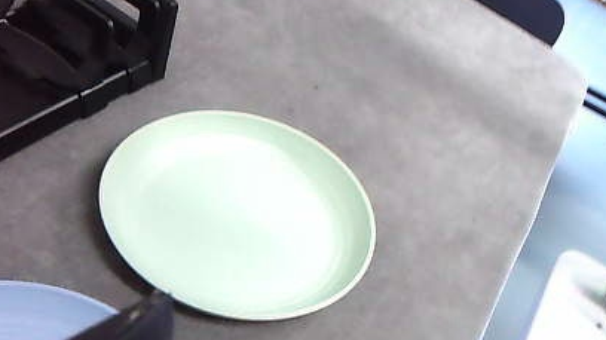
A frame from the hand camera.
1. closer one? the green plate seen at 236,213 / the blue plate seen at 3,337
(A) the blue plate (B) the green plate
(A) the blue plate
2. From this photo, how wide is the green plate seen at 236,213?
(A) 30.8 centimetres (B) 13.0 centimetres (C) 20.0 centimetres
(C) 20.0 centimetres
